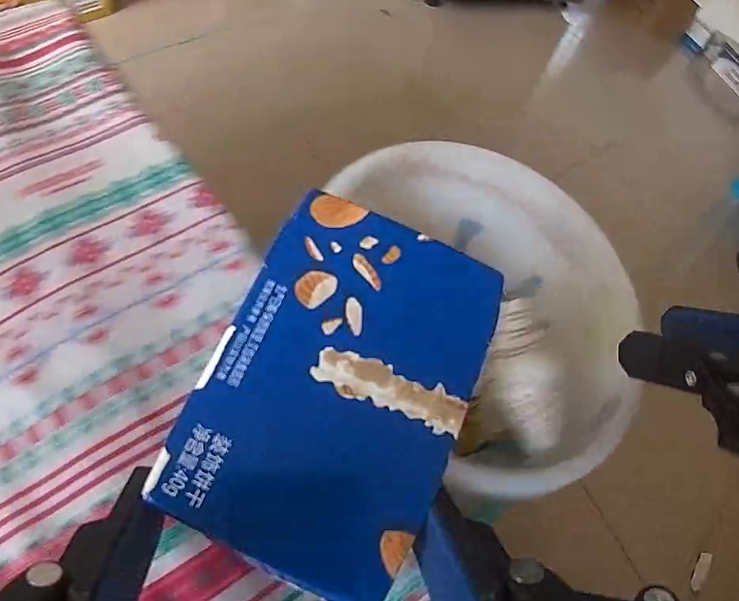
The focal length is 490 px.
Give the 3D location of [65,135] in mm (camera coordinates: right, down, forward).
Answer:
(-139, -84, 190)

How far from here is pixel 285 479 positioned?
0.09m

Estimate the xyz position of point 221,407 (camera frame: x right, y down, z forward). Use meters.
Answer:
(-0.031, 0.022, 0.097)

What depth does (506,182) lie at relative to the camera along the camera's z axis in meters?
0.26

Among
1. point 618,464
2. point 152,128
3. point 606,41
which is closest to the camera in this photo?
point 152,128

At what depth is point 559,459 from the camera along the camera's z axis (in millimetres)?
183

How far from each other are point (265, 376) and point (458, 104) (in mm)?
836

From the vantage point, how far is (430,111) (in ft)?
2.59

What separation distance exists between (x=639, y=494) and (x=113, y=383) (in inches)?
25.05

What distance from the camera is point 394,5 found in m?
1.01

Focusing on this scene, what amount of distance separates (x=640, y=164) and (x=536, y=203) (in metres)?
0.89

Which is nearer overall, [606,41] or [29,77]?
[29,77]

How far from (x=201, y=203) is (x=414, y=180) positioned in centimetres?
11.8

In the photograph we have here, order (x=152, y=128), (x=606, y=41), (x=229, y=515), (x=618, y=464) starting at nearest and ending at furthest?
(x=229, y=515), (x=152, y=128), (x=618, y=464), (x=606, y=41)

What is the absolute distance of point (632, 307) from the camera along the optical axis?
0.23 metres

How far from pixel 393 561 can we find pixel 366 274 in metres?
0.07

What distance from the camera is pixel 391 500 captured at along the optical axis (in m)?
0.10

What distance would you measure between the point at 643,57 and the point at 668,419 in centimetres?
147.1

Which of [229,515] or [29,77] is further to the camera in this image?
[29,77]

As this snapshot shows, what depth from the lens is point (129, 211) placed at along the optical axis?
17.6 centimetres

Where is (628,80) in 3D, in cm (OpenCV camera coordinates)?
(80.1, -66.9, 121.1)

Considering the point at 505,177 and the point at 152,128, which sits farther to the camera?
the point at 505,177

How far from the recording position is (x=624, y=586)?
0.47 metres
